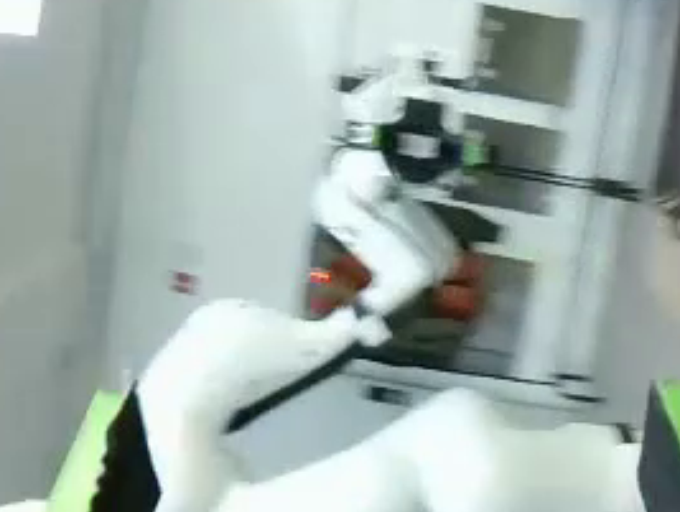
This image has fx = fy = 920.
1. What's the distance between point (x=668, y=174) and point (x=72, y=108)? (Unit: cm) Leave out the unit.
332.9
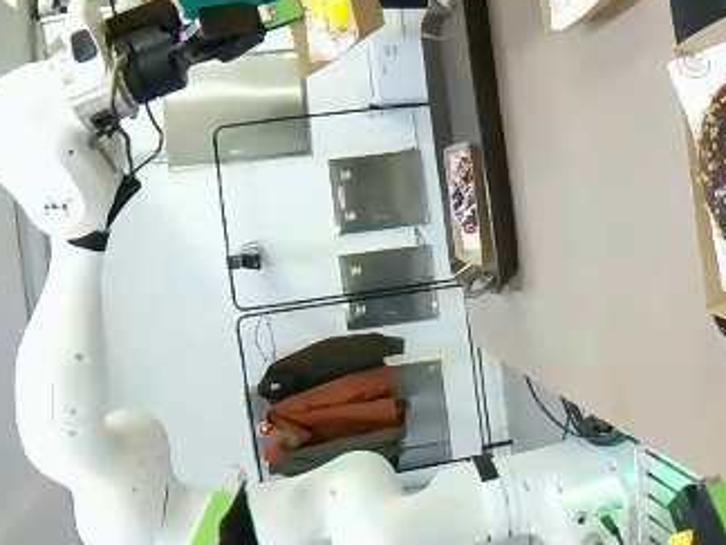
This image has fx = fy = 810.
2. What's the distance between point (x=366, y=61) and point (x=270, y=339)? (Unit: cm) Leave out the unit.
169.8
